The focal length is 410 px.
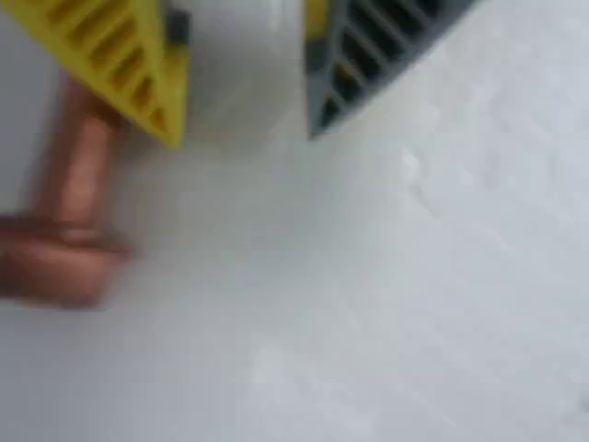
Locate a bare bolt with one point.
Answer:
(68, 229)

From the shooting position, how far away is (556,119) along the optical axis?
0.160 m

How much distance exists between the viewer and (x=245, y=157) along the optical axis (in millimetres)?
164

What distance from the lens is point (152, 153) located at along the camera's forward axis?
0.164 meters
